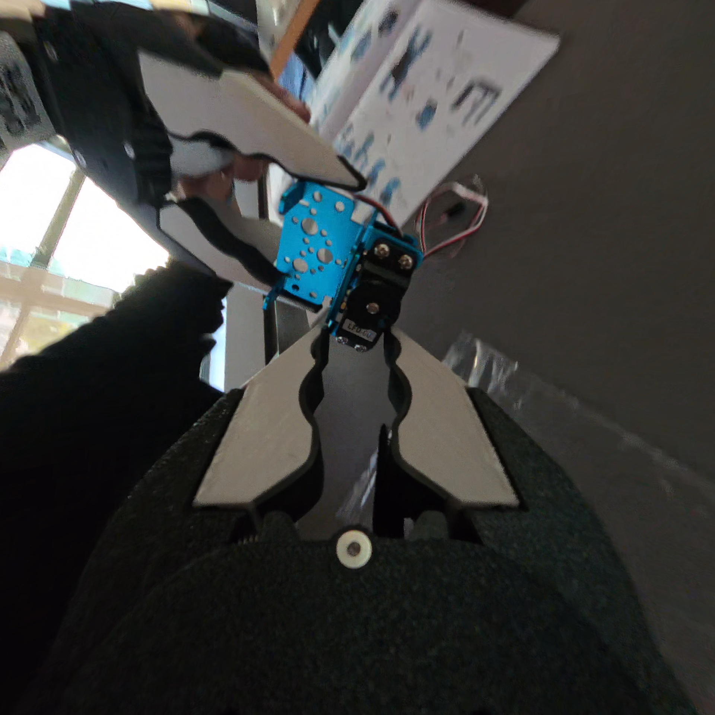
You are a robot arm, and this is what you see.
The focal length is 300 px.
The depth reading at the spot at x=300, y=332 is 35.0 centimeters.
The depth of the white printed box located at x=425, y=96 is 27.2 centimeters.
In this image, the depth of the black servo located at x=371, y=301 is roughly 12.0 centimeters.
